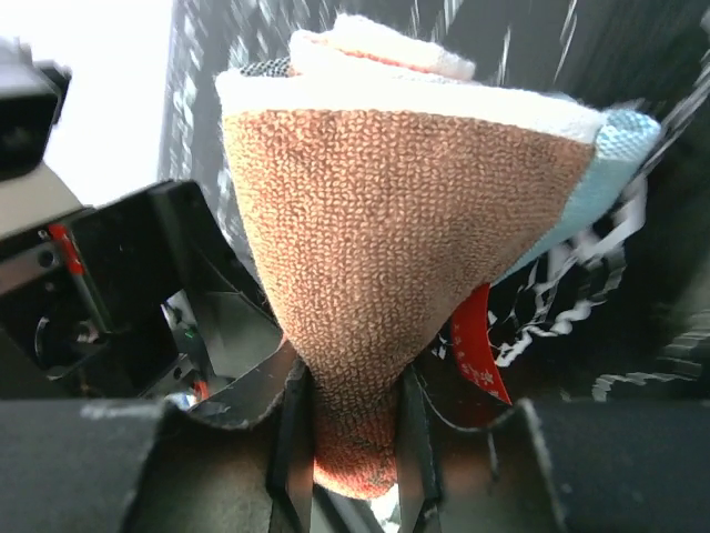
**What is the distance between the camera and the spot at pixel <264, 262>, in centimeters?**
9.2 centimeters, roughly.

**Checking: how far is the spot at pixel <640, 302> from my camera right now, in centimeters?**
Close to 11.9 centimeters.

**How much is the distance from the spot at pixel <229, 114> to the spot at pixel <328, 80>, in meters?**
Somewhere around 0.019 meters.

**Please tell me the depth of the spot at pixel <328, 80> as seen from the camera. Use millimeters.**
73 millimeters, roughly.

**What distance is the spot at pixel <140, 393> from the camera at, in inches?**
That's 7.4 inches.

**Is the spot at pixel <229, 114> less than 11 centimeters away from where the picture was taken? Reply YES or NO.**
YES

